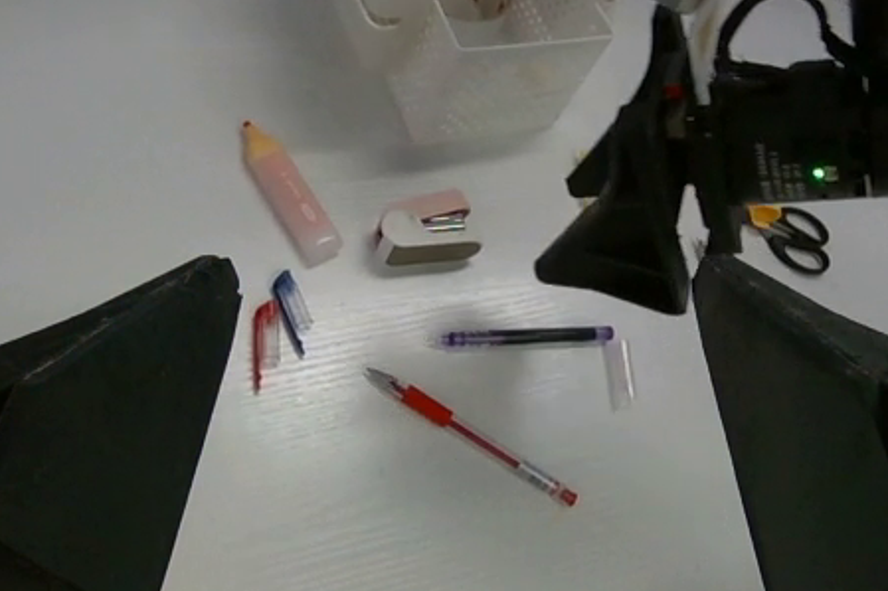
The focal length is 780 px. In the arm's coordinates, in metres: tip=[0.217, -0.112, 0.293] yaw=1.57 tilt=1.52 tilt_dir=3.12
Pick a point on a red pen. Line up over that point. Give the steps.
Red pen: at (416, 400)
Where the gripper would land: (286, 549)
Offset right in the image: about 0.058 m
Offset up in the image: about 0.078 m
Image right, in the arm's axes = (cos(yaw), sin(yaw)) = (cos(1.57), sin(1.57)) = (0.001, 1.000)
Image up, in the arm's axes = (-sin(yaw), cos(yaw)) = (-1.000, 0.001)
Move = offset right * image right + offset up * image up = 0.058 * (0.001, 1.000) + 0.078 * (-1.000, 0.001) = (-0.078, 0.058) m
New position = tip + move = (0.217, -0.112) + (-0.078, 0.058) = (0.139, -0.054) m
Length of the move = sqrt((-0.078)^2 + 0.058^2) = 0.097 m
Already lined up (within 0.02 m)? 0.097 >= 0.02, so no
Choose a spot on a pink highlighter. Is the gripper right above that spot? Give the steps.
Pink highlighter: at (271, 165)
Where the gripper would land: (286, 549)
Offset right in the image: about -0.041 m
Offset up in the image: about 0.209 m
Image right, in the arm's axes = (cos(yaw), sin(yaw)) = (cos(1.57), sin(1.57)) = (0.001, 1.000)
Image up, in the arm's axes = (-sin(yaw), cos(yaw)) = (-1.000, 0.001)
Move = offset right * image right + offset up * image up = -0.041 * (0.001, 1.000) + 0.209 * (-1.000, 0.001) = (-0.209, -0.041) m
New position = tip + move = (0.217, -0.112) + (-0.209, -0.041) = (0.008, -0.153) m
Length of the move = sqrt((-0.209)^2 + (-0.041)^2) = 0.213 m
Lined up (within 0.02 m)? 0.213 >= 0.02, so no
